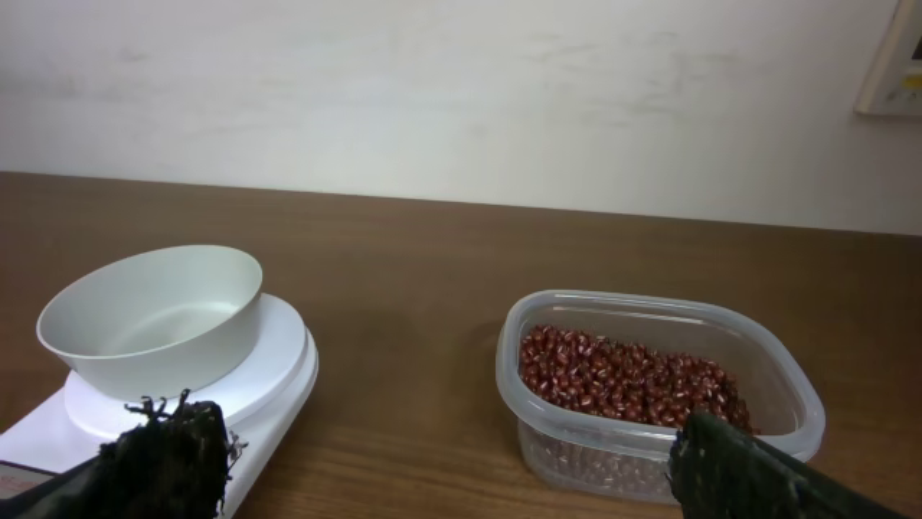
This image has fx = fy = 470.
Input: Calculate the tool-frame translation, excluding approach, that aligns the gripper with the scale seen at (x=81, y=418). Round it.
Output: Left: 22 cm / down: 12 cm
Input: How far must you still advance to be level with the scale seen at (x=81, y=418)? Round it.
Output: Around 13 cm
